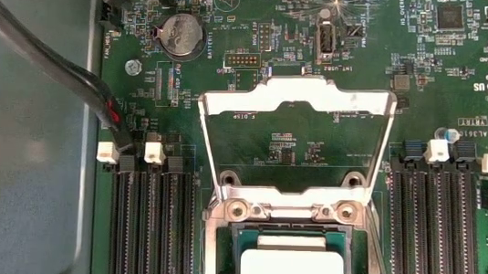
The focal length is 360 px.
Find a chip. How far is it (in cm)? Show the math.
Pixel: (451, 20)
Opposite edges: (437, 17), (462, 17)
Size in pixels = 462 - 437 = 25 px
True size ~ 1.1 cm
Depth = focal length * true size / size in pixels = 360 * 1.1 / 25 = 15.8 cm
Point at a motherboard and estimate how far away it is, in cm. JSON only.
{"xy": [446, 41], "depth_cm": 16.0}
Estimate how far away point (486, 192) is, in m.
0.142
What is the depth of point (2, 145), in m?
0.111
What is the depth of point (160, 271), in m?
0.156
